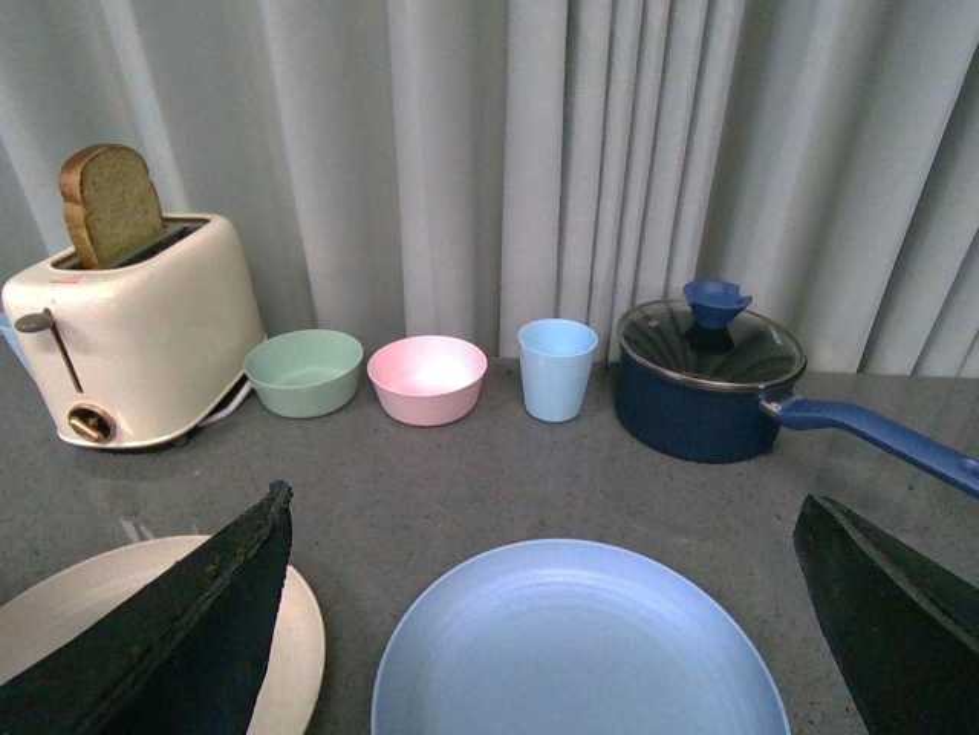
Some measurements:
### Estimate the straight-line distance from the gripper tips to the light blue plate @ (556,636).
32.0cm

### What's the lateral misalignment of the cream plate @ (42,619) relative to the jaws?
Left by 28.7cm

### How far must I push the gripper forward so the fingertips line up with the cream plate @ (42,619)?
17.2cm

